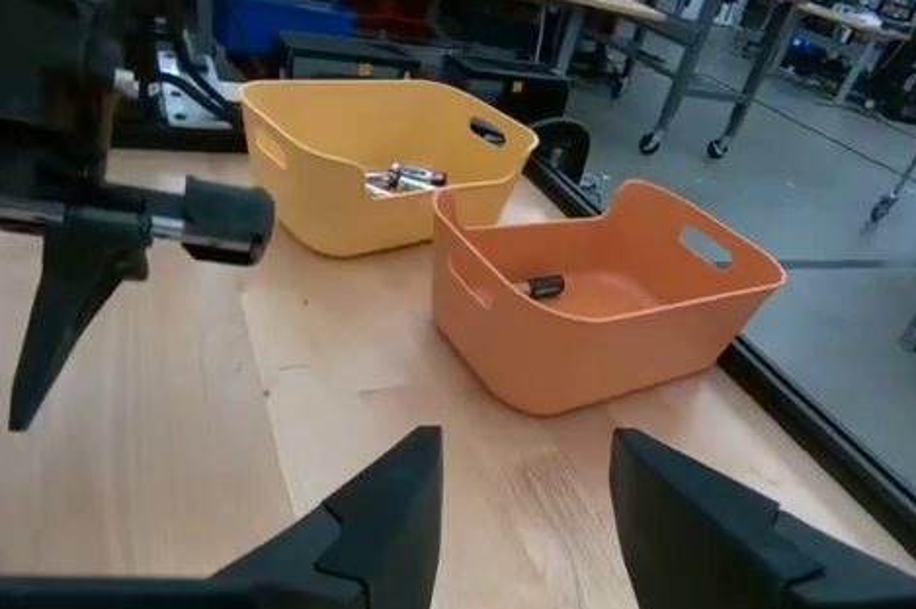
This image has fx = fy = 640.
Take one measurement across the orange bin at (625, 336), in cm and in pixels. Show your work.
Physical size ≈ 19.7 cm
Edge pixels: (432, 304), (774, 289)
Size in the image = sqrt((774 - 432)^2 + (304 - 289)^2) = 342 px
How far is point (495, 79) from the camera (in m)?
2.34
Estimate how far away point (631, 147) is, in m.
3.65
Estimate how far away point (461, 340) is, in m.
0.37
